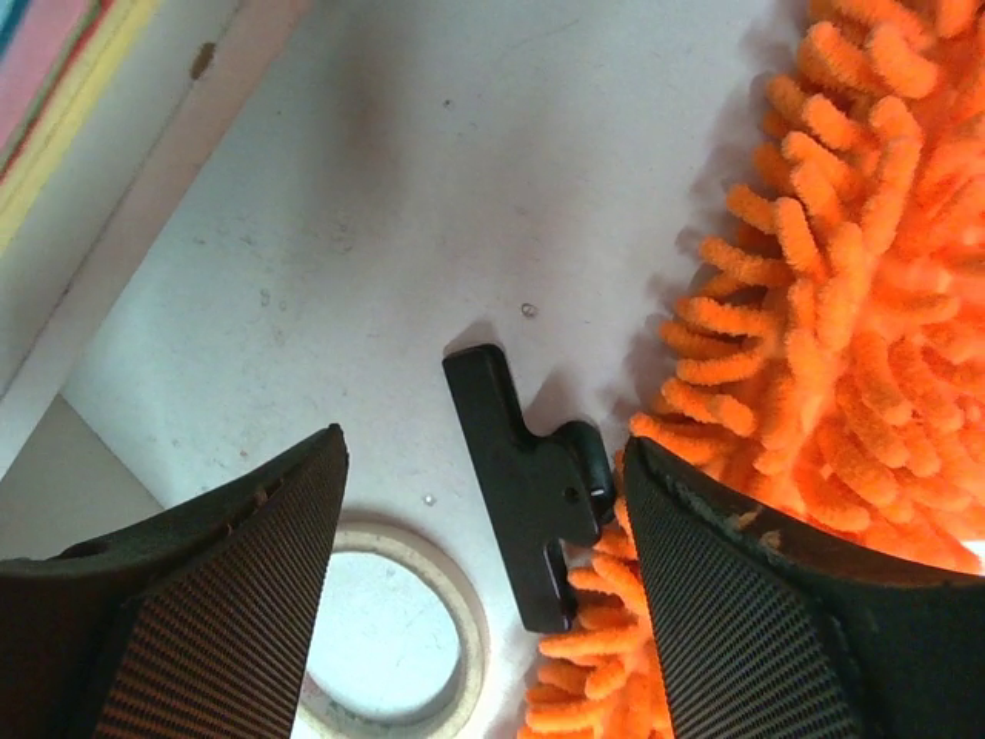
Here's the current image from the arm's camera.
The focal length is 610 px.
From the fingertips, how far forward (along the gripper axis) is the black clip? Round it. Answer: Roughly 2 cm
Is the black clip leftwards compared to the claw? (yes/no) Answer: No
